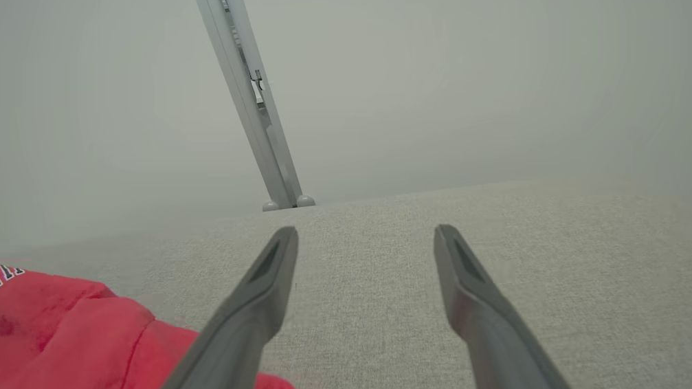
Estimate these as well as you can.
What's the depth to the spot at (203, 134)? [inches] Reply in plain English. It's roughly 27.0 inches from the lens.
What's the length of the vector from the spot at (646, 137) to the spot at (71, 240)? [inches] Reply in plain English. They're about 50.5 inches apart.
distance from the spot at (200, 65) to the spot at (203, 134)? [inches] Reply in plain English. I'd say 5.1 inches.
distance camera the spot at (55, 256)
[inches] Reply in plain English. About 17.5 inches from the camera.
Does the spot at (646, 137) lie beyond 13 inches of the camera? yep
